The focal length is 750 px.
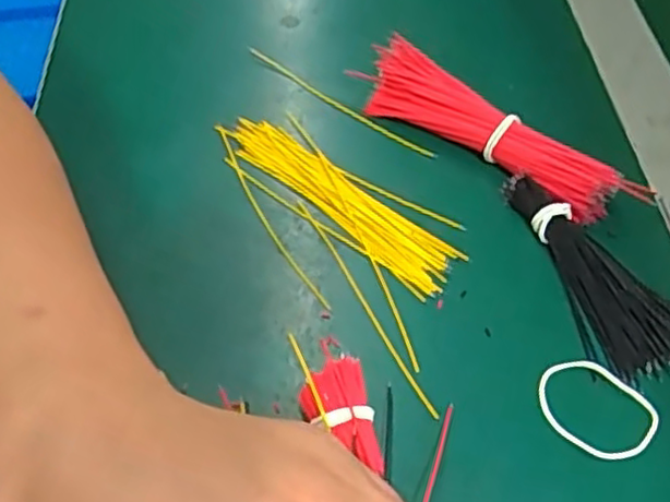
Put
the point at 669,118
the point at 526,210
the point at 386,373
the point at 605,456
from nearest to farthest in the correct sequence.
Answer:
the point at 605,456
the point at 386,373
the point at 526,210
the point at 669,118

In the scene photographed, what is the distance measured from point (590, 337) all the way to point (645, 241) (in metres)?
0.060

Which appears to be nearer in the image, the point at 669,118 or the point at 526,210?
the point at 526,210

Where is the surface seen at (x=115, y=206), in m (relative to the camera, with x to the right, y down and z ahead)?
(-0.105, -0.021, 0.374)

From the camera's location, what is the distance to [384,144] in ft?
1.241

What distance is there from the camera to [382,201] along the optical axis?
347mm

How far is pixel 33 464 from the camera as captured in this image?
17.9cm

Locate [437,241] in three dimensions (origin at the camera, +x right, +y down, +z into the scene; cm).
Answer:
(4.5, -0.4, 32.7)

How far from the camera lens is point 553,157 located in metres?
0.326

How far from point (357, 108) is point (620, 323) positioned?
0.576 feet

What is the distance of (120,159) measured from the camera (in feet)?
1.276

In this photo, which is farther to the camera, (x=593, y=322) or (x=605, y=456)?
(x=593, y=322)

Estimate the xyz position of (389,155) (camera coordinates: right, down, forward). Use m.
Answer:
(0.027, -0.047, 0.372)

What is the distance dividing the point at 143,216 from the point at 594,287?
212 millimetres

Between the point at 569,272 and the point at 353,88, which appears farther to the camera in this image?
the point at 353,88

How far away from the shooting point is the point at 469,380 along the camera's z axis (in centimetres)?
28.0

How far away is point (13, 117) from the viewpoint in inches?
12.31

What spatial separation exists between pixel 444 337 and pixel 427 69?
14.7 cm

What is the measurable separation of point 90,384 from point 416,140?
219 mm

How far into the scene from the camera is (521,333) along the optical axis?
0.956 ft

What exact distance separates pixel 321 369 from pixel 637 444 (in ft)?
0.389

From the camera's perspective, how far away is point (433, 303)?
0.307 metres

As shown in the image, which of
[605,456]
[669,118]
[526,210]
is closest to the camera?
[605,456]
